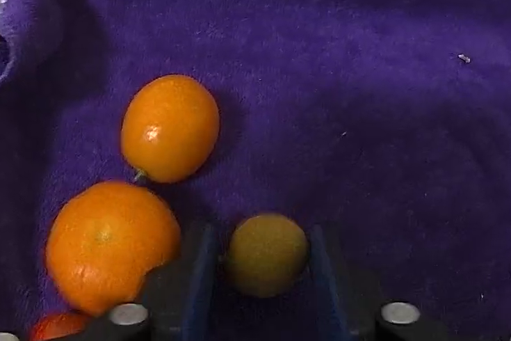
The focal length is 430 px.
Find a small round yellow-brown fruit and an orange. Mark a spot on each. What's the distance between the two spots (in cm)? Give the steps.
Small round yellow-brown fruit: at (268, 251), depth ~ 11.4 cm
Orange: at (117, 230), depth ~ 10.5 cm
Difference in the image plane ~ 4.0 cm
Depth difference = 11.4 - 10.5 = 0.9 cm
Distance = sqrt(difference in the image plane**2 + depth difference**2) = sqrt(4.0**2 + 0.9**2) = 4.1 cm
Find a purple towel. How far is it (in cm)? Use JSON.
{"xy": [372, 85], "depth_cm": 18.5}
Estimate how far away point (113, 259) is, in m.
0.102
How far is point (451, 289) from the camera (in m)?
0.135
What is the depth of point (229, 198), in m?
0.145
